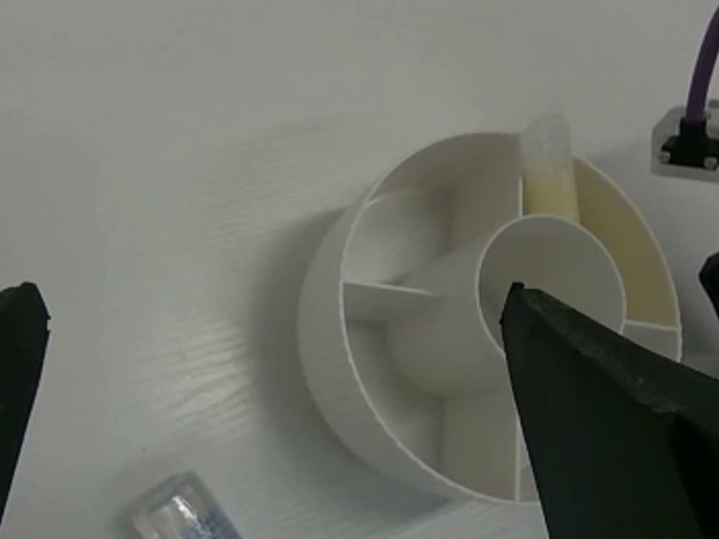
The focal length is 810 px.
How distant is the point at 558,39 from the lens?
47.3 centimetres

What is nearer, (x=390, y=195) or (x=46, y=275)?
(x=46, y=275)

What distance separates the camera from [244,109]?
0.401m

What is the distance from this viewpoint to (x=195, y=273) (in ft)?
1.235

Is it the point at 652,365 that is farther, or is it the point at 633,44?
the point at 633,44

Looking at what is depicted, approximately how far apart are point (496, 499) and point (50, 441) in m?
0.187

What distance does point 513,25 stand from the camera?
18.29 inches

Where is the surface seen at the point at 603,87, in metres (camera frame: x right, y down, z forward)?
(0.143, -0.108, 0.475)

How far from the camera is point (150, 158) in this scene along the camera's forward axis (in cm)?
38.1

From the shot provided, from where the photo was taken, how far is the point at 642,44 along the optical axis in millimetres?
491

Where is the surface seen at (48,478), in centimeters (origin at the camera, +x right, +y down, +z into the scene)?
(-13.2, 8.8, 33.9)

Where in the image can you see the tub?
(351, 333)

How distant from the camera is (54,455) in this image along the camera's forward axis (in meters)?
0.341

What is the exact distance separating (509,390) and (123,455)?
168mm

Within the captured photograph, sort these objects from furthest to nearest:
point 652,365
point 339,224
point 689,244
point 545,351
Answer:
1. point 689,244
2. point 339,224
3. point 545,351
4. point 652,365

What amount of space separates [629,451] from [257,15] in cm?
36.3

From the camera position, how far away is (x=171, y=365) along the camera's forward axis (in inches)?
14.34

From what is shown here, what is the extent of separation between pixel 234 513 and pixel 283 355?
0.240ft
